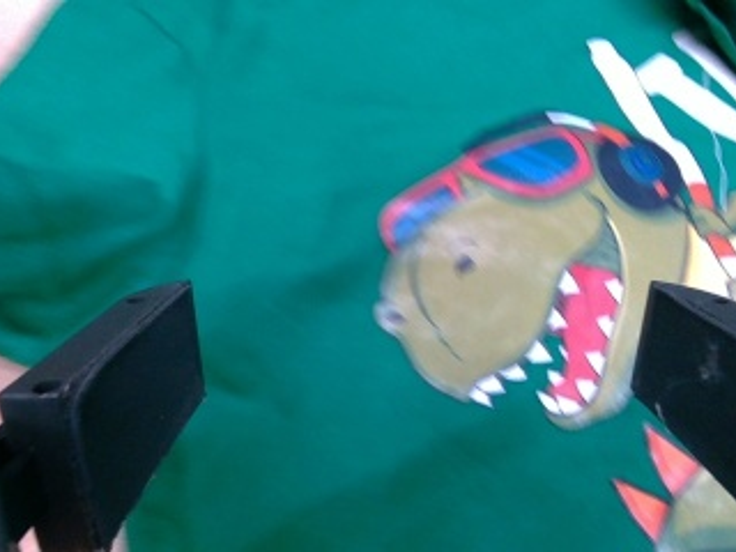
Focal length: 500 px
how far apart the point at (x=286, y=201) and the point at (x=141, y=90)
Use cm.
6.5

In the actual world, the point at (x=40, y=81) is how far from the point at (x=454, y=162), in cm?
13.8

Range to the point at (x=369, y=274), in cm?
13.5

